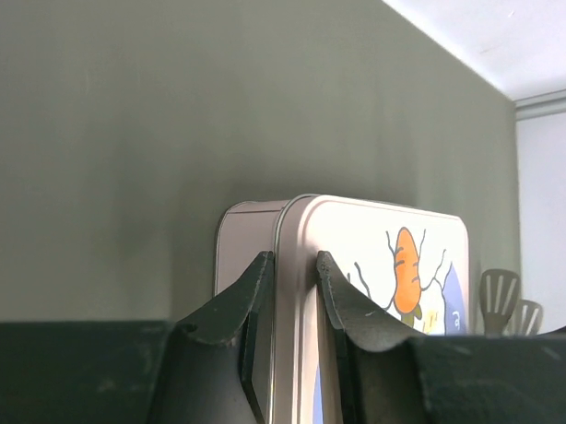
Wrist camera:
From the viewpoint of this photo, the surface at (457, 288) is 24.0 centimeters away.
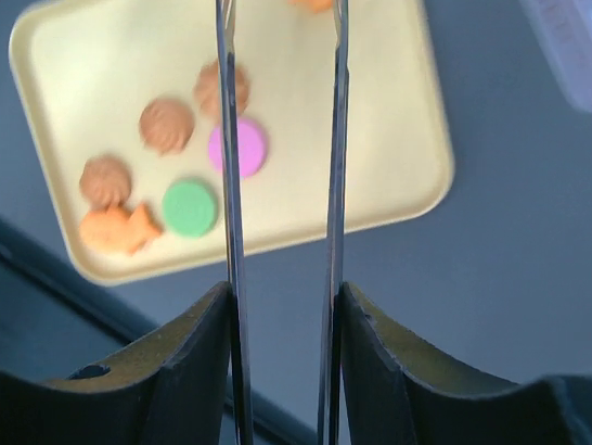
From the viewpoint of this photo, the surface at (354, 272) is 32.8 centimeters away.
